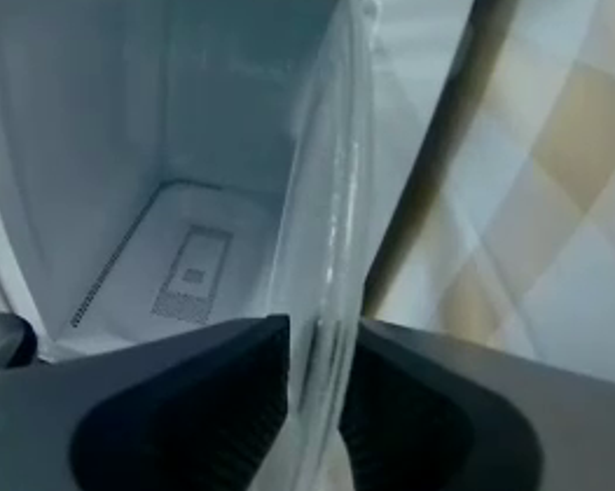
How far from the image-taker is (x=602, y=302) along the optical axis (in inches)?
2.60

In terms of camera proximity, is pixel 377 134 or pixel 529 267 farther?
pixel 377 134

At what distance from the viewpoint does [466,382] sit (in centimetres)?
7.2

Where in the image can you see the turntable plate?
(328,188)

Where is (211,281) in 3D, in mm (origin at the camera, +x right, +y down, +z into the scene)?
(-100, 40, 374)

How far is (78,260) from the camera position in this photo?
27.2 cm

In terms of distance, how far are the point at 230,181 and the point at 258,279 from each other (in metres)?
0.140

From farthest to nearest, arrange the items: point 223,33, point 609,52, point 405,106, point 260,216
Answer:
1. point 260,216
2. point 223,33
3. point 405,106
4. point 609,52

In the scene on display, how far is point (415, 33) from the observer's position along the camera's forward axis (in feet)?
0.321

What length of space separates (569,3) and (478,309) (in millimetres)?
100

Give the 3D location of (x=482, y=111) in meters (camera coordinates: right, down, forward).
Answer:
(0.067, -0.048, 0.117)

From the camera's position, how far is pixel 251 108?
14.79 inches

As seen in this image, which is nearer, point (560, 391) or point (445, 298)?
point (560, 391)

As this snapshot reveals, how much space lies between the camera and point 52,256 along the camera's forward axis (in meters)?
0.233

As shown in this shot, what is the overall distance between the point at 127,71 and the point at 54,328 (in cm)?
23.6

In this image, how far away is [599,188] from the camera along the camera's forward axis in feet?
0.220

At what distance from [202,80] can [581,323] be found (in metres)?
0.386

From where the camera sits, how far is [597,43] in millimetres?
63
